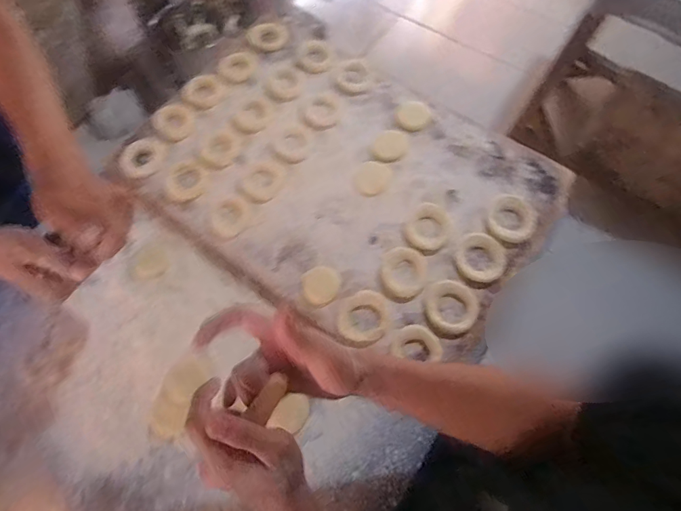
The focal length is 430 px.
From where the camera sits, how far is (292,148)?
0.68 m

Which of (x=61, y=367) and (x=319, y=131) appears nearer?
(x=61, y=367)

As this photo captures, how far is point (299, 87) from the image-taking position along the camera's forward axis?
721 millimetres

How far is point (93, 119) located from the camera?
180.6cm

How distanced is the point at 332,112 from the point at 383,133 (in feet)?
0.31

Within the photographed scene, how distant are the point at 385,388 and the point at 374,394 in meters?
0.01

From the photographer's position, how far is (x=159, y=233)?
2.076 feet

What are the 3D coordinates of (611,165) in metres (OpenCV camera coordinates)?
(1.038, -0.345, 1.691)

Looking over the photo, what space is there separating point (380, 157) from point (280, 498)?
0.48 meters

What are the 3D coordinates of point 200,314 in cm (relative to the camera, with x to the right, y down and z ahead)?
(-18.8, 7.9, 57.3)

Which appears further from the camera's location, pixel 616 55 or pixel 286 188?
pixel 616 55

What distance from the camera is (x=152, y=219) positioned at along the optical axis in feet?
2.08

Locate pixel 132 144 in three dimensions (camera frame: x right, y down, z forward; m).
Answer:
(-0.325, -0.173, 0.662)

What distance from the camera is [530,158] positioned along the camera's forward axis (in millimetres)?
677

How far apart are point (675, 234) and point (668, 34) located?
763mm

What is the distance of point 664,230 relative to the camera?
166.2 centimetres

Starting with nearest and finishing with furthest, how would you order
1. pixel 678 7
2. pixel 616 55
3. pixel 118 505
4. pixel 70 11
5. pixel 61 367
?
pixel 118 505 → pixel 61 367 → pixel 678 7 → pixel 70 11 → pixel 616 55

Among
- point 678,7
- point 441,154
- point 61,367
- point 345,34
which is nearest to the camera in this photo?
point 61,367

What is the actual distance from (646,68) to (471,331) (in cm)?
187.1

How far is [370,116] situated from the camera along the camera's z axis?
2.285ft

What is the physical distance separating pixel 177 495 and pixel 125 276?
0.30 meters

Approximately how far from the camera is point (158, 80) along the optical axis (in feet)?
6.33

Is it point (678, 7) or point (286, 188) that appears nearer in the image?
point (286, 188)
